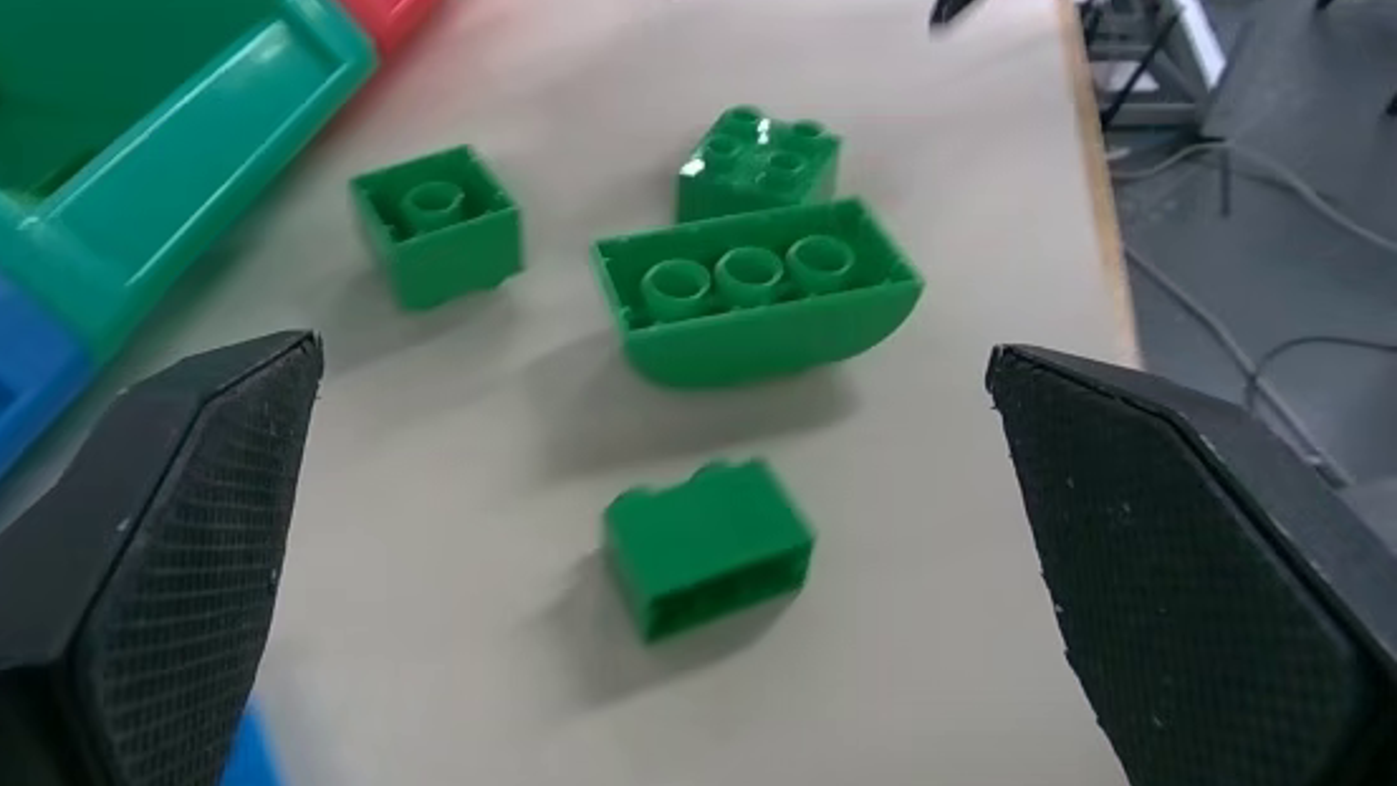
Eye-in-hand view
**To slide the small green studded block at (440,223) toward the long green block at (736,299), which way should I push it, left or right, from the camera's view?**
right

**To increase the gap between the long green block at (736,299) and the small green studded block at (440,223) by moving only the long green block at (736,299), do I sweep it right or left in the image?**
right

